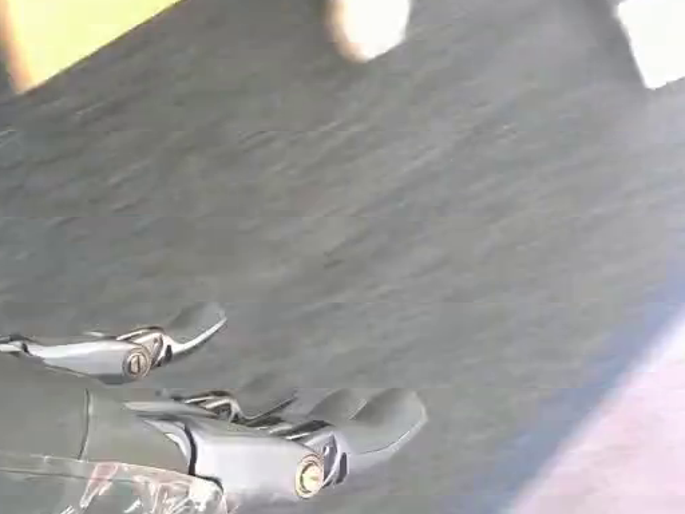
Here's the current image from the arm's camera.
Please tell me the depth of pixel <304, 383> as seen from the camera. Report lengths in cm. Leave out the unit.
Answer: 86.6
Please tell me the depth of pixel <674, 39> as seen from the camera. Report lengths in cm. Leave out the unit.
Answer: 126.5
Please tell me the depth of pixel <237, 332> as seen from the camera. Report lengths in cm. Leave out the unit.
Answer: 83.1
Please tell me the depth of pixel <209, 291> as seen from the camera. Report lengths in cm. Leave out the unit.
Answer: 82.2
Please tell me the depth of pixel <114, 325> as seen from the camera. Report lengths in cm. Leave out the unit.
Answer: 77.0
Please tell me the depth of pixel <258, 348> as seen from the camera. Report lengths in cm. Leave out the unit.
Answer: 84.0
